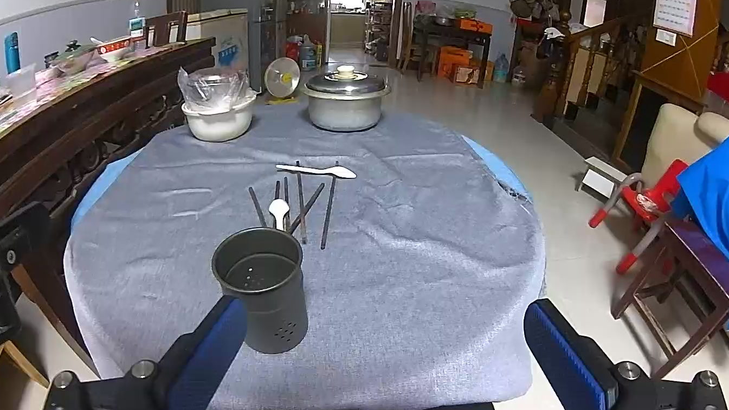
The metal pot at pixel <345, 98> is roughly 19.2 cm across.
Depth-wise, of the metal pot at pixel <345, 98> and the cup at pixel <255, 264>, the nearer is the cup.
